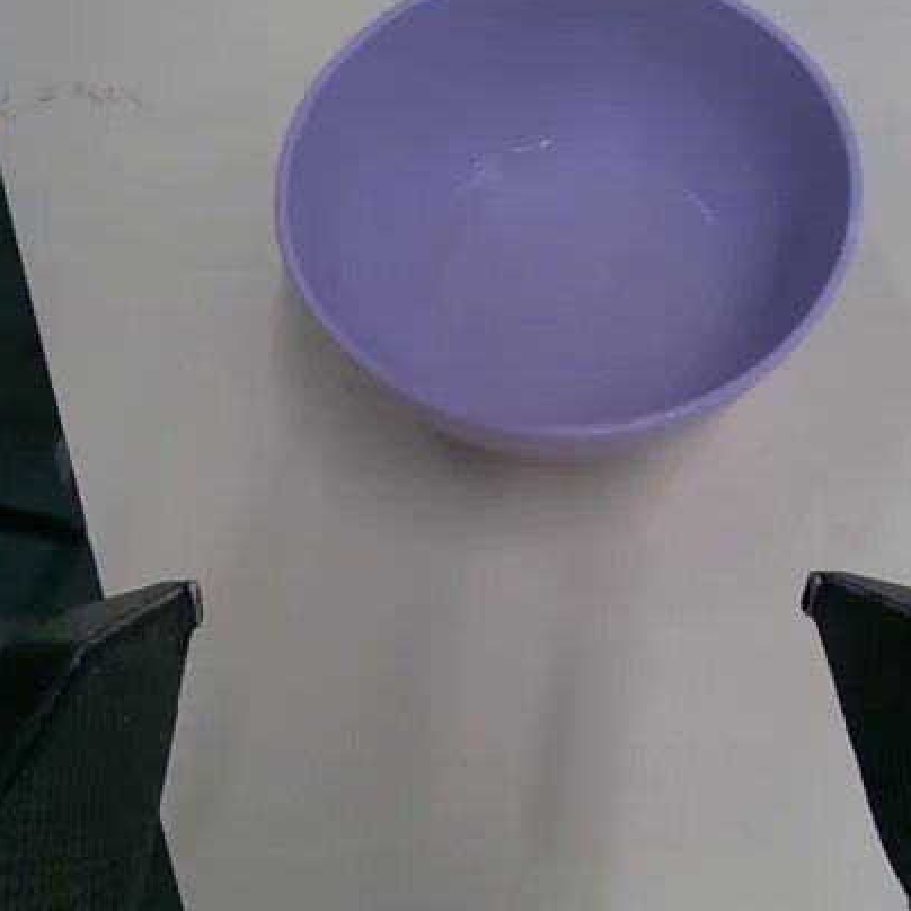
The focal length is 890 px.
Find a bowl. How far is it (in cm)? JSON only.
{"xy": [567, 210], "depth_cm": 26.5}
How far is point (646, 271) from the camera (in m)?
0.258
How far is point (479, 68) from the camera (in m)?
0.242
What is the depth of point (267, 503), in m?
0.241
